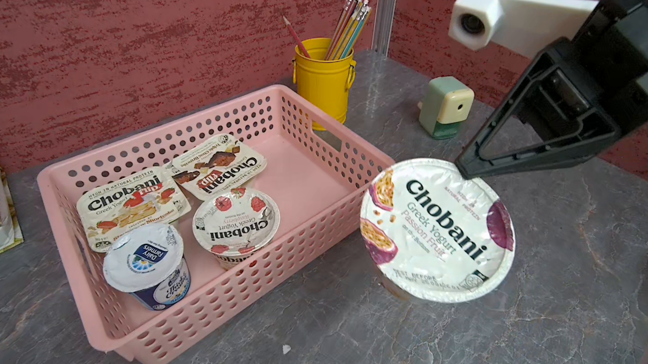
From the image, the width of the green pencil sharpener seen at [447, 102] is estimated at 0.08 metres.
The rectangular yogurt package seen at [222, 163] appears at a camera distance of 0.43 metres.
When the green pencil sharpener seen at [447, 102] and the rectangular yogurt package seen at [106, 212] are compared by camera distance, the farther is the green pencil sharpener.
